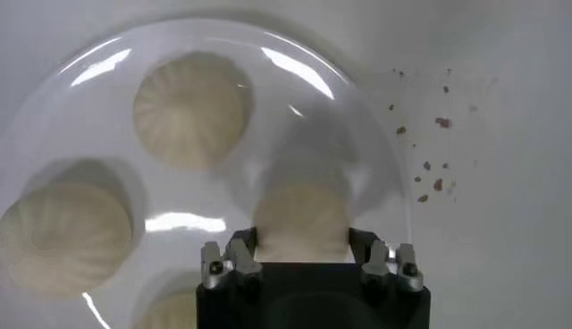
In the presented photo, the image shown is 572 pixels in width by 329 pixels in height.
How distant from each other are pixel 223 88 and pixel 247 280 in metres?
0.148

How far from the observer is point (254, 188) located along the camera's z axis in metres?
0.247

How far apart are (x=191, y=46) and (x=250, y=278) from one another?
0.179m

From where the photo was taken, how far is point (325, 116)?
24.4 centimetres

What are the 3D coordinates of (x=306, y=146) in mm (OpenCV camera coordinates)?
(14, -17, 249)

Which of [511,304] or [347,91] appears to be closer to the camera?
[347,91]

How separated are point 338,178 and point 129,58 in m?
0.192

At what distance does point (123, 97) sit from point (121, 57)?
0.030 meters

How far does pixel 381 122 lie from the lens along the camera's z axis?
0.248m

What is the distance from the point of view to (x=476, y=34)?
0.266 metres

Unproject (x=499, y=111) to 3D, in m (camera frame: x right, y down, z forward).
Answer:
(0.195, -0.051, 0.269)

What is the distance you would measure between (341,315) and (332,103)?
0.543 feet

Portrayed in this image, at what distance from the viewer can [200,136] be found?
22.9cm

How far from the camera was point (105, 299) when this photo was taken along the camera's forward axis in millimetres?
237

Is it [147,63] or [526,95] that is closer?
[147,63]

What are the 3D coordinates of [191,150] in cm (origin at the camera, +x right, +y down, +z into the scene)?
(-7.7, -1.2, 23.1)

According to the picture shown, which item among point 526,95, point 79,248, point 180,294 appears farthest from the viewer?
point 526,95

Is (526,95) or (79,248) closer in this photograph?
(79,248)

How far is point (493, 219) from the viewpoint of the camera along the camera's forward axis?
0.889 ft

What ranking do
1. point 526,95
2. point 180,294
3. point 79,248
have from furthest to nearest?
point 526,95 > point 180,294 > point 79,248

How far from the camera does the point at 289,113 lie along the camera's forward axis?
9.61 inches

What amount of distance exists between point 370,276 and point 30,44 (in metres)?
0.299

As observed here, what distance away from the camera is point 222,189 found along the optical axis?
0.245 meters
